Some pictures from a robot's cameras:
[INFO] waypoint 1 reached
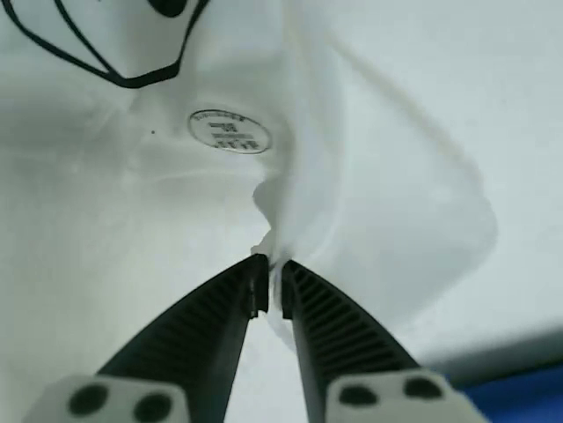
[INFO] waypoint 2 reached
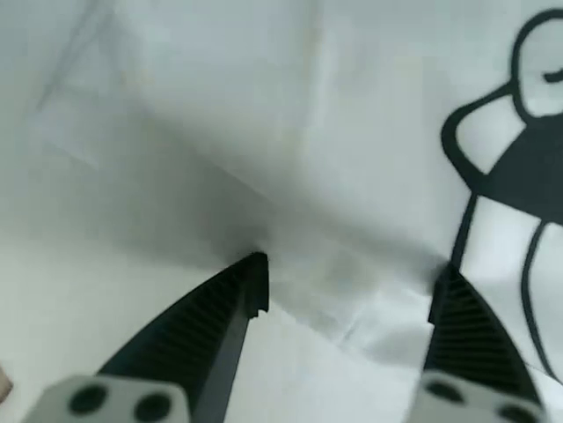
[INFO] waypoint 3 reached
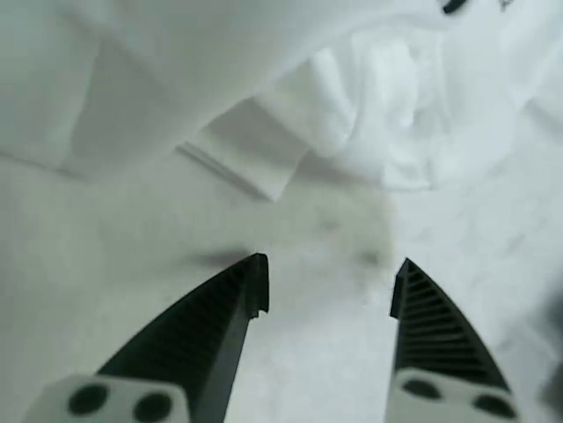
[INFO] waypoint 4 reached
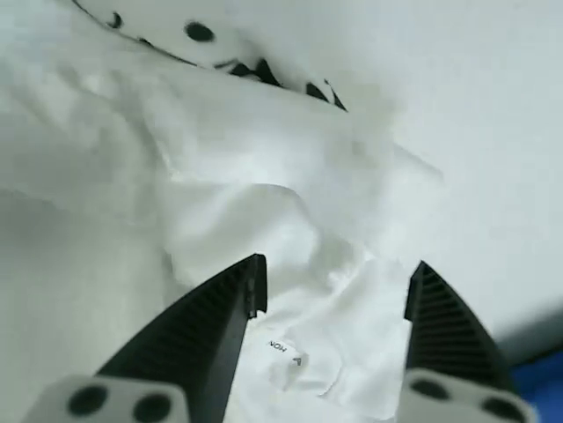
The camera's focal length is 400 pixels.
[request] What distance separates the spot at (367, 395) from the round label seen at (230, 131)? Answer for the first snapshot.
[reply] My estimate is 0.125 m.
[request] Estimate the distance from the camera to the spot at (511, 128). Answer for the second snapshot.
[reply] Its depth is about 0.120 m.
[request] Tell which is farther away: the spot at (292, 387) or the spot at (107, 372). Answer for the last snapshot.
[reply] the spot at (292, 387)
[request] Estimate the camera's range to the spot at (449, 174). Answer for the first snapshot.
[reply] That's 0.198 m.
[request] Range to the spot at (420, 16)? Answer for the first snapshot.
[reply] Roughly 0.174 m from the viewpoint.
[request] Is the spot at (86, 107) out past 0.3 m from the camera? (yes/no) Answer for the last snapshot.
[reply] no
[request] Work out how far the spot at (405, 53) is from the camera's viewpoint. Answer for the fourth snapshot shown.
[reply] It's about 0.183 m away.
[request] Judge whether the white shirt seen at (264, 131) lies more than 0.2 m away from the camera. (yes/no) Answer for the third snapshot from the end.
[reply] no
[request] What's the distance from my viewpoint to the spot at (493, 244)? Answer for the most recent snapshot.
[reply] The camera is 0.211 m from the spot at (493, 244).
